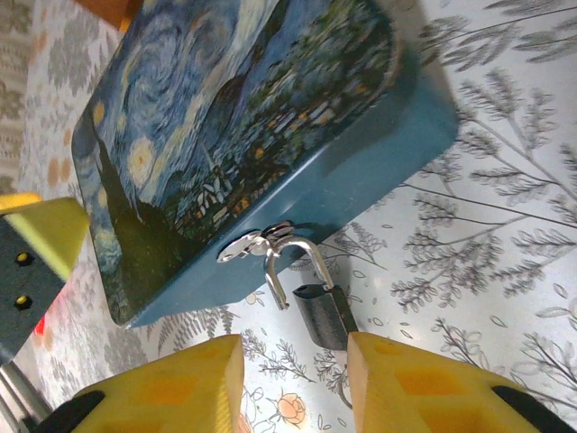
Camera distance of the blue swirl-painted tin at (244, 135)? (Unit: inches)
4.7
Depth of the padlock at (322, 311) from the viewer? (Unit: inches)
6.3
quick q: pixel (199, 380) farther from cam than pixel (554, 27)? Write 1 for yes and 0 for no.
0
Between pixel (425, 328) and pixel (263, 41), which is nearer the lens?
pixel (263, 41)
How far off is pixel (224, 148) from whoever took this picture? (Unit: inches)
4.9
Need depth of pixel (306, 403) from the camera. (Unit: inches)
7.4
